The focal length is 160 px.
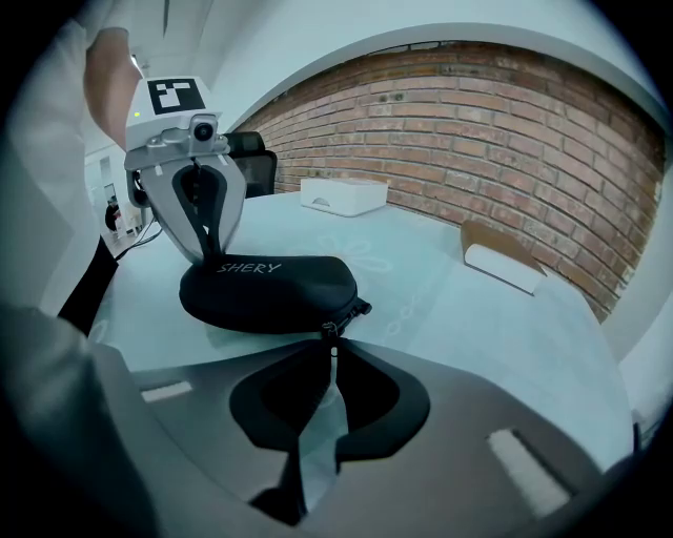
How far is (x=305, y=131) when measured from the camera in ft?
2.640

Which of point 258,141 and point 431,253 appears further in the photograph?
point 258,141

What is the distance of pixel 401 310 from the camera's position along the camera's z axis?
16.7cm

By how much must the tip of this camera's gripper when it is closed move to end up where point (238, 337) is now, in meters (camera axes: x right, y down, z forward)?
(-0.084, 0.014, 0.016)

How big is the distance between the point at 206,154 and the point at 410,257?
31.6 cm

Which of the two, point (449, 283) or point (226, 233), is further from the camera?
point (449, 283)

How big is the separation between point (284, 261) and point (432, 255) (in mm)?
272

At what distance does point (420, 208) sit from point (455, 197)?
0.144m

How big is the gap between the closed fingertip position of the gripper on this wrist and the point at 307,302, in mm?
30

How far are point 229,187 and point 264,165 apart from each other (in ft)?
3.744

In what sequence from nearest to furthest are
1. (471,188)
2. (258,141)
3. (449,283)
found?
(449,283), (471,188), (258,141)

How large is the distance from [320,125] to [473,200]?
2.767 feet

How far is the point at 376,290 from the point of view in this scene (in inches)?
7.60

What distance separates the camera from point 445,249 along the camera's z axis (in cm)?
30.7

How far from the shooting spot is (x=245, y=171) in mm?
915

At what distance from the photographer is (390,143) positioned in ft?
1.780

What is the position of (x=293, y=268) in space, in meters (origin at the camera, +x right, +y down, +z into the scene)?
(-0.034, 0.004, 0.118)

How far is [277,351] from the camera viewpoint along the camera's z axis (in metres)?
0.078

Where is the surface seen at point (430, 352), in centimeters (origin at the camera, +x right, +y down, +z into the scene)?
(8.6, 8.3, 12.4)

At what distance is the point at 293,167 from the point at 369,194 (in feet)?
2.728

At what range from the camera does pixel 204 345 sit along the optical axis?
111 mm

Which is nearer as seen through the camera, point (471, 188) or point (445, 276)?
point (445, 276)

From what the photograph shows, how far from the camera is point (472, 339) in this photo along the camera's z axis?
0.131 m

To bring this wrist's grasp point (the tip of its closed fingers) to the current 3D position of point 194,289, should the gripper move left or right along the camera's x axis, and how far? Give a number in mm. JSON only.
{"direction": "left", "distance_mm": 96}

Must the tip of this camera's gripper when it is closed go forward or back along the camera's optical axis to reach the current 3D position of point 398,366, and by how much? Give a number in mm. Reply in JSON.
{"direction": "back", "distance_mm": 35}

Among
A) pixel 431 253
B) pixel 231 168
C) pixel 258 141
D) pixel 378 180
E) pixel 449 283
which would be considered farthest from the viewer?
pixel 258 141

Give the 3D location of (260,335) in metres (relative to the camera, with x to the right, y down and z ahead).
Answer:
(-0.070, 0.065, 0.127)
